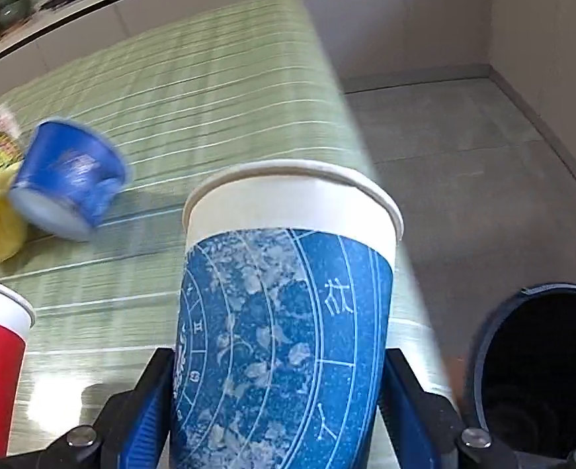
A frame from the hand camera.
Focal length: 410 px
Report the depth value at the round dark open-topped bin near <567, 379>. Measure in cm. 41.3
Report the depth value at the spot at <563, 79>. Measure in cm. 114.9
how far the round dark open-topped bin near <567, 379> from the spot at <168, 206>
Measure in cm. 51.3
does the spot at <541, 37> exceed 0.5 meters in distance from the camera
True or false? true
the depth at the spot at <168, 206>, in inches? 10.2
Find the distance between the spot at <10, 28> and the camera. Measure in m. 1.528
